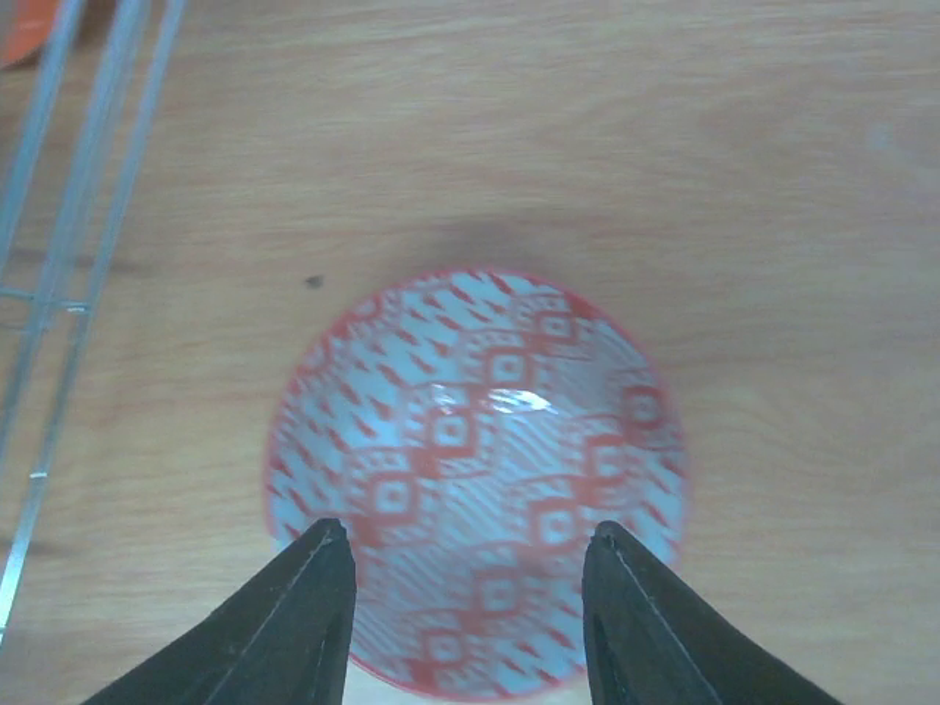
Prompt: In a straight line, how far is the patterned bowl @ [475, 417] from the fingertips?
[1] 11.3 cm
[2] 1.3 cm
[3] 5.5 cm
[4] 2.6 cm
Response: 1

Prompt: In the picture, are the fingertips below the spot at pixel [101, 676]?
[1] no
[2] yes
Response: 1

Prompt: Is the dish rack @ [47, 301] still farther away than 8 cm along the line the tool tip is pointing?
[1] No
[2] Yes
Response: 2

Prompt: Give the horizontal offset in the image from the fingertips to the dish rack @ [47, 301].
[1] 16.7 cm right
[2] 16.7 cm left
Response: 2

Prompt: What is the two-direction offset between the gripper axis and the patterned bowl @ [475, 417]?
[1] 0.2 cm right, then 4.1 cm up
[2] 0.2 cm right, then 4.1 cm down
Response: 2

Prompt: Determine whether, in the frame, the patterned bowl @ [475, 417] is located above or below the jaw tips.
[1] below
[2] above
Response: 2

